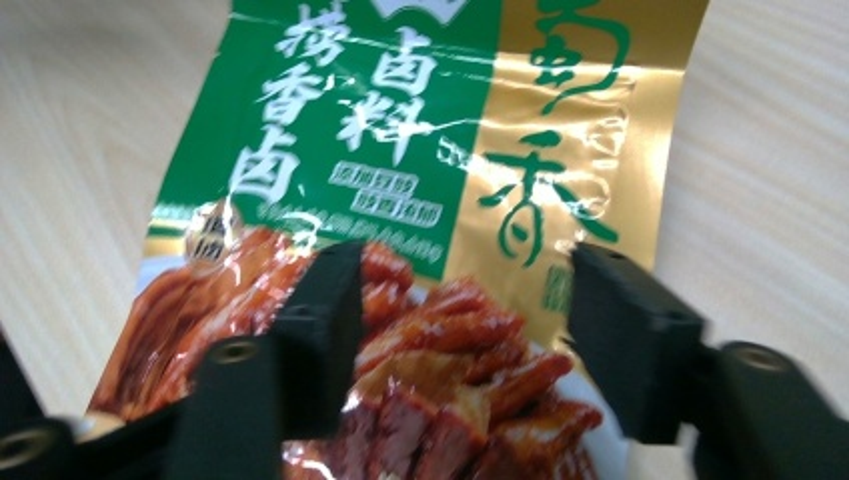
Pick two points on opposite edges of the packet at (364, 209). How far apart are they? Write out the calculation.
Actual span ~ 17.0 cm
Endpoints: (168, 173), (650, 262)
Span in the image = sqrt((650 - 168)**2 + (262 - 173)**2) = 490 px
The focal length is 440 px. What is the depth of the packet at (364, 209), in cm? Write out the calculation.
Distance from the camera = focal length * actual span / span in the image = 440 * 17.0 / 490 = 15.3 cm
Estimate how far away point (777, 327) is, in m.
0.13
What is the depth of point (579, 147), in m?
0.15
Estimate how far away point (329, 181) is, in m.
0.15
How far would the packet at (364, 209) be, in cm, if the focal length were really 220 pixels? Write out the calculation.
Distance from the camera = focal length * actual span / span in the image = 220 * 17.0 / 490 = 7.6 cm
